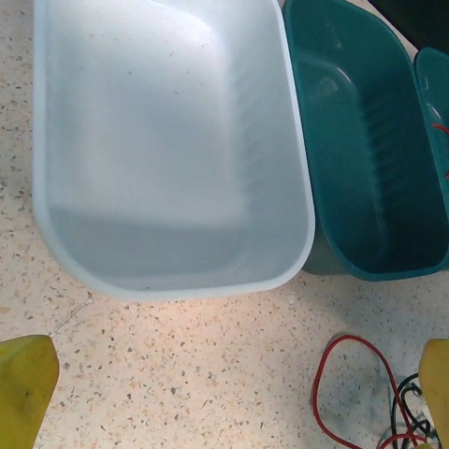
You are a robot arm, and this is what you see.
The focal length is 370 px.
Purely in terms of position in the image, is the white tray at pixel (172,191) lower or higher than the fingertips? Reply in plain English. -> The white tray at pixel (172,191) is higher in the image.
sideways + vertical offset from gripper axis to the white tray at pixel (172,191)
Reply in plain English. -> The sideways and vertical offset from the gripper's axis to the white tray at pixel (172,191) is 4.7 cm to the left and 2.5 cm down.
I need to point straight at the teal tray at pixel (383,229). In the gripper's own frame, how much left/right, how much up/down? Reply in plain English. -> To line the gripper up with the teal tray at pixel (383,229) in its own frame, it should move 14.5 cm to the right and 9.8 cm down.
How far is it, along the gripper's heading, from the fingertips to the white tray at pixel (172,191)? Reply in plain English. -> The gripper's remaining advance to be level with the white tray at pixel (172,191) is 17.4 cm.
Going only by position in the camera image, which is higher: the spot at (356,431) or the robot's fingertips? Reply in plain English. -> In the camera image, the robot's fingertips appear higher than the spot at (356,431).
